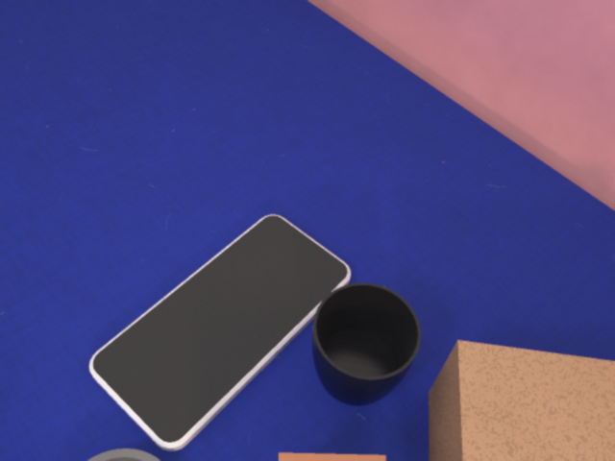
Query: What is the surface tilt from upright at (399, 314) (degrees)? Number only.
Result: 2
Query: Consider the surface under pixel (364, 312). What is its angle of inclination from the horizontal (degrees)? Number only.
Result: 84
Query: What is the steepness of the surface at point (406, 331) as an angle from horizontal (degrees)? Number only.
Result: 87
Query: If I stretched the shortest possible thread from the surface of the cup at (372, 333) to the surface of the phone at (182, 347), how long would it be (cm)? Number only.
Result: 1.4
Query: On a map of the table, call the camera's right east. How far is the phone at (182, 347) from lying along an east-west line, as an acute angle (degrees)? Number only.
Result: 49
